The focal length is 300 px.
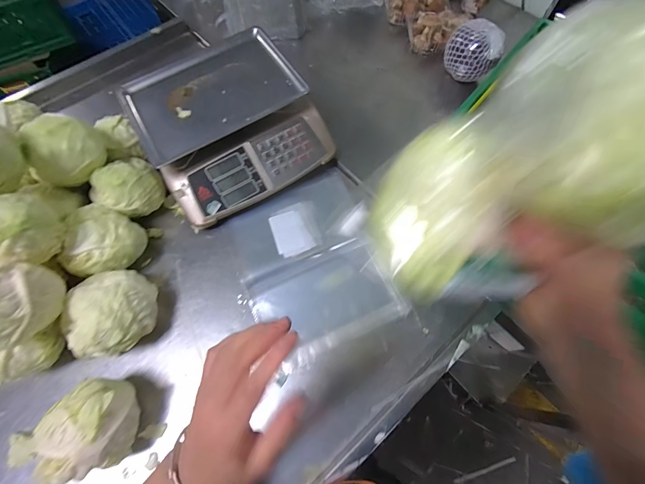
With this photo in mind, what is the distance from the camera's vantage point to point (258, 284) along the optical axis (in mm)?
581

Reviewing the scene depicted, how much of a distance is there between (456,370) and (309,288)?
3.015 ft

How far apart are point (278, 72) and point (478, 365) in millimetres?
1117

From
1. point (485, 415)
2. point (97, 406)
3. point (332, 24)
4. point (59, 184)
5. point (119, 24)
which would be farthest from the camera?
point (119, 24)

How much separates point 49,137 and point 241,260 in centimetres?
37.7

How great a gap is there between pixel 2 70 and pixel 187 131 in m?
1.68

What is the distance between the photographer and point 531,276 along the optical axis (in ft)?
0.60

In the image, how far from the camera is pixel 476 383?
107.8 centimetres

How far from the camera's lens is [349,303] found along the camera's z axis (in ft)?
1.85

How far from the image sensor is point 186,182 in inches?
23.07

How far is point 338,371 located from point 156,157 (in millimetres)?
510

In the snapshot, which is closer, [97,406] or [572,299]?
[572,299]

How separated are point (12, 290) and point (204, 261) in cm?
26.9

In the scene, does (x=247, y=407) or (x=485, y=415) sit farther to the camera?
(x=485, y=415)

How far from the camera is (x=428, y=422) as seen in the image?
3.899 ft

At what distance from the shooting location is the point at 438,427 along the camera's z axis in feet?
3.88

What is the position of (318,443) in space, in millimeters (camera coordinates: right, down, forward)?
(-7, 334, 499)

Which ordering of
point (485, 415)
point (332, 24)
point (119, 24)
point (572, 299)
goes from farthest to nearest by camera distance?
point (119, 24) → point (485, 415) → point (332, 24) → point (572, 299)

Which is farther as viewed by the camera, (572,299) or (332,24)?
(332,24)

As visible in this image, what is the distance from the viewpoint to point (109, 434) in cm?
41.4

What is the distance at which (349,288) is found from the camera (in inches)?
22.50

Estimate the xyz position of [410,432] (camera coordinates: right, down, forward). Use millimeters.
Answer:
(344, 746, 1180)

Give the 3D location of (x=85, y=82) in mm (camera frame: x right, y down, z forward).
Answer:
(-621, -418, 791)
